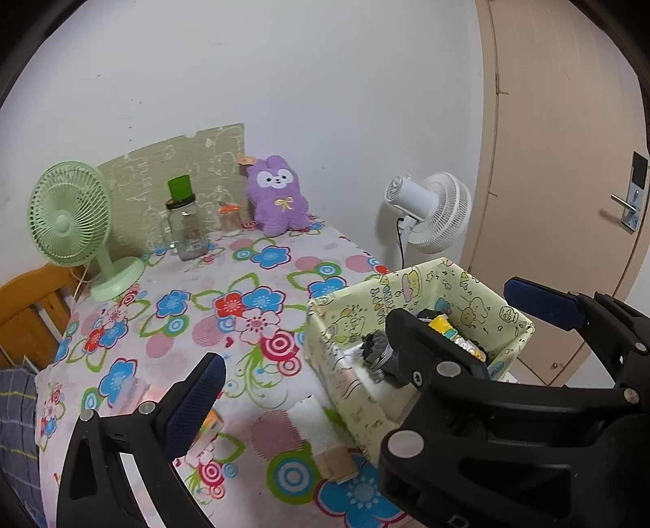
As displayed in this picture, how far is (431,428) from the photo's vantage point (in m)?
0.047

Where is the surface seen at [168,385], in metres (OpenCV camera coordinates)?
(-0.209, 0.133, 0.260)

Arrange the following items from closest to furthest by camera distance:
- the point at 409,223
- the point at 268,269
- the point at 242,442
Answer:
the point at 242,442 → the point at 268,269 → the point at 409,223

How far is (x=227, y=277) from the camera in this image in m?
0.455

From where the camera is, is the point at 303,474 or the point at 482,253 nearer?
the point at 303,474

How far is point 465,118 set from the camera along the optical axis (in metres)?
0.828

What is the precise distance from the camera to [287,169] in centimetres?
60.3

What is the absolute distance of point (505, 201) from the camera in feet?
2.946

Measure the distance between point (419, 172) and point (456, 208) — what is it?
323 millimetres

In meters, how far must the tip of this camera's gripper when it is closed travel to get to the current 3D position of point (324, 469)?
0.144

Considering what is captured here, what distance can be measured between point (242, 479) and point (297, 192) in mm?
591

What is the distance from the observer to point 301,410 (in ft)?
0.748

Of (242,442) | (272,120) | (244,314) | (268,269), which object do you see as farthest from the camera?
(272,120)

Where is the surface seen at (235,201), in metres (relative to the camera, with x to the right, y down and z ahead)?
(-0.256, -0.230, 0.639)

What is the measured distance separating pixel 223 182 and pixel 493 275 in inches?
49.89

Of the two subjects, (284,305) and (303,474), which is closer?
(303,474)

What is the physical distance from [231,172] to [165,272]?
0.314 meters

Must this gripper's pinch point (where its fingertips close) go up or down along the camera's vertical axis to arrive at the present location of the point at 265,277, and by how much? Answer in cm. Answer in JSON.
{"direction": "up", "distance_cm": 4.6}

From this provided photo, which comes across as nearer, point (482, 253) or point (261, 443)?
point (261, 443)

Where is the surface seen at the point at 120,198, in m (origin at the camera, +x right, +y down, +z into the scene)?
(-0.543, -0.224, 0.459)

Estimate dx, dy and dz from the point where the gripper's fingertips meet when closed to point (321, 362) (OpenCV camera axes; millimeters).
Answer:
(-6, 40, 100)

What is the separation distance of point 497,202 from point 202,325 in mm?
1245

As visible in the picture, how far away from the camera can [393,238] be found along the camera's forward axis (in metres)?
1.007

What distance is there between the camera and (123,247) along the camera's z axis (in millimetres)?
522

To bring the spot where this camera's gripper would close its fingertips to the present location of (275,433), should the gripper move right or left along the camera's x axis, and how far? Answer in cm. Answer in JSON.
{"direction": "left", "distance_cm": 5.4}

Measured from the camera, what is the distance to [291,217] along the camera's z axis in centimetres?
58.3

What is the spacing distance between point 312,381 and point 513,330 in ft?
0.781
